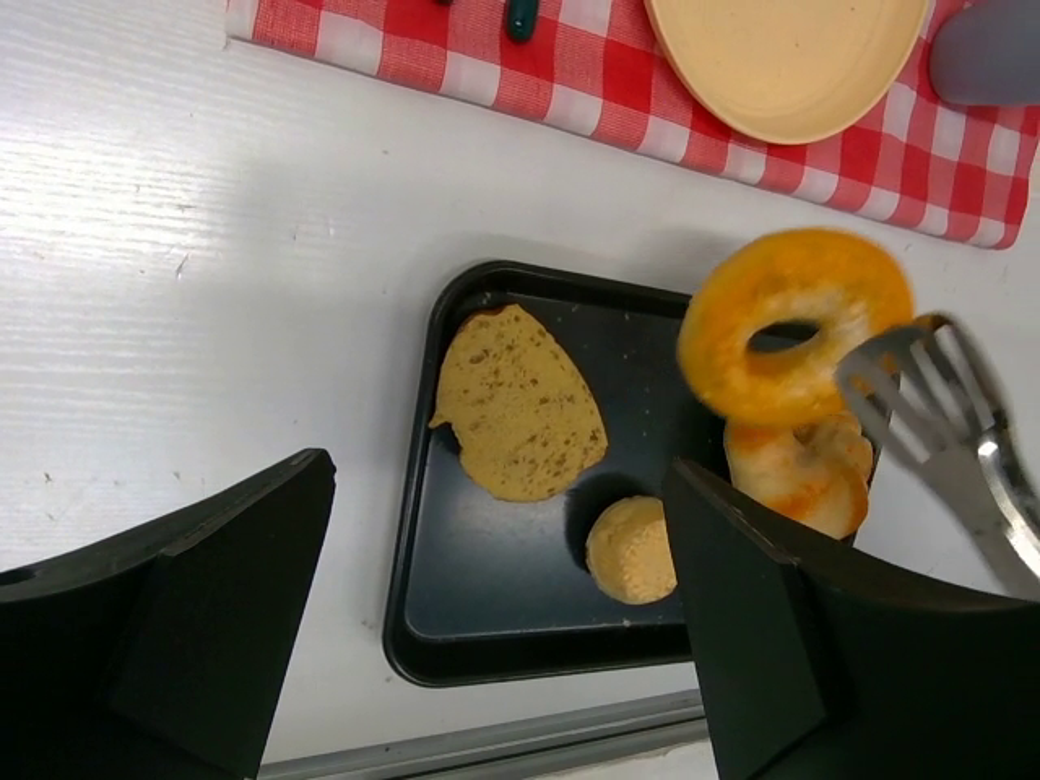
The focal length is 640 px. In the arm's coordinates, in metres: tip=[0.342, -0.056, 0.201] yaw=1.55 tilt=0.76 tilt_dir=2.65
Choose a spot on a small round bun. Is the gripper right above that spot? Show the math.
Small round bun: pixel (626, 548)
Spot straight below the gripper: (359, 352)
Gap right in the picture ~ 0.141 m
Gap up in the picture ~ -0.118 m
Picture right, in the arm's axes = (cos(yaw), sin(yaw)) = (cos(1.55), sin(1.55)) = (0.021, 1.000)
Picture up, in the arm's axes = (-sin(yaw), cos(yaw)) = (-1.000, 0.021)
Move = gap right * picture right + gap up * picture up = 0.141 * (0.021, 1.000) + (-0.118) * (-1.000, 0.021) = (0.121, 0.139) m
Goal = tip + move = (0.342, -0.056) + (0.121, 0.139) = (0.463, 0.083) m
Length of the move = sqrt(0.121**2 + 0.139**2) = 0.184 m
Lined up (within 0.02 m)? 0.184 >= 0.02, so no
